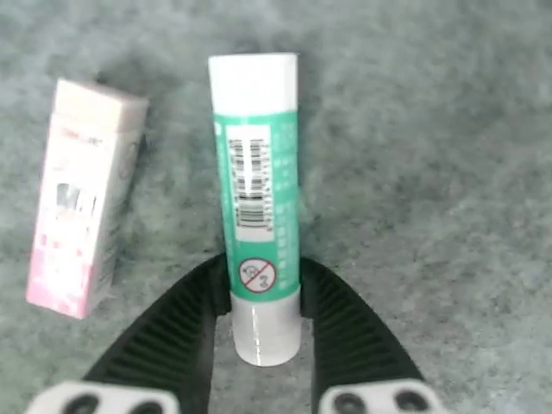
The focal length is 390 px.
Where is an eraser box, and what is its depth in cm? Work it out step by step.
Location: (83, 194)
Edges: (63, 313), (103, 87)
Size in pixels = sqrt((103 - 63)^2 + (313 - 87)^2) = 230 px
Physical size: about 6.0 cm
Depth = focal length * physical size / size in pixels = 390 * 6.0 / 230 = 10.2 cm
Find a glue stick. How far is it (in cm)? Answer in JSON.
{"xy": [255, 172], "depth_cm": 9.1}
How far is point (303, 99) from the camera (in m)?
0.10
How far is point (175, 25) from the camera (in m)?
0.10
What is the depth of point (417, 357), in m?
0.14
